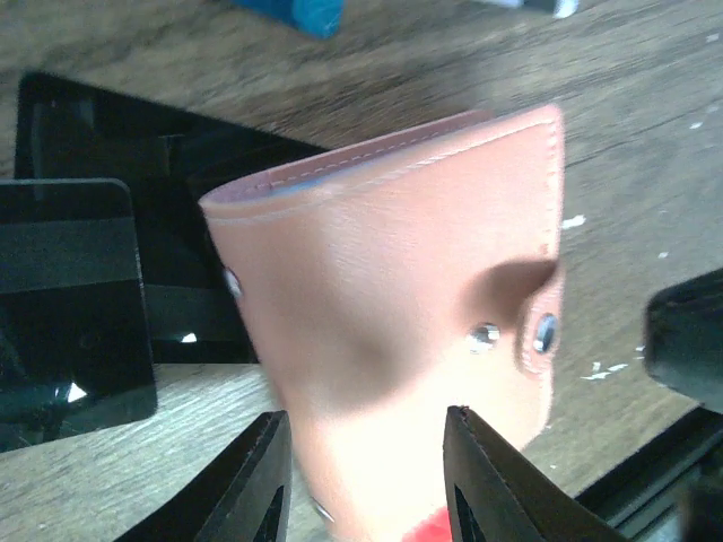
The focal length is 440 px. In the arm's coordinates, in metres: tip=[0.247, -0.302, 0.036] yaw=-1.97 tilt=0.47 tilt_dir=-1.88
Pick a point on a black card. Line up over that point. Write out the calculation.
Black card: pixel (76, 369)
Where the gripper would land: (353, 414)
Offset right in the image ≈ -0.053 m
Offset up in the image ≈ 0.018 m
Image right, in the arm's axes = (cos(yaw), sin(yaw)) = (cos(-1.97), sin(-1.97)) = (-0.389, -0.921)
Image up, in the arm's axes = (-sin(yaw), cos(yaw)) = (0.921, -0.389)
Move = offset right × image right + offset up × image up = -0.053 × (-0.389, -0.921) + 0.018 × (0.921, -0.389) = (0.037, 0.042) m
Goal = tip + move = (0.247, -0.302) + (0.037, 0.042) = (0.284, -0.260) m
Length of the move = √(0.037² + 0.042²) = 0.056 m
Already lined up (within 0.02 m)? 0.056 ≥ 0.02, so no
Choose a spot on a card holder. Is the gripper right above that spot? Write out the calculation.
Card holder: pixel (395, 276)
Where the gripper would land: (353, 414)
Offset right in the image ≈ 0.010 m
Offset up in the image ≈ 0.033 m
Image right, in the arm's axes = (cos(yaw), sin(yaw)) = (cos(-1.97), sin(-1.97)) = (-0.389, -0.921)
Image up, in the arm's axes = (-sin(yaw), cos(yaw)) = (0.921, -0.389)
Move = offset right × image right + offset up × image up = 0.010 × (-0.389, -0.921) + 0.033 × (0.921, -0.389) = (0.027, -0.022) m
Goal = tip + move = (0.247, -0.302) + (0.027, -0.022) = (0.274, -0.324) m
Length of the move = √(0.027² + (-0.022)²) = 0.035 m
Lined up (within 0.02 m)? 0.035 ≥ 0.02, so no
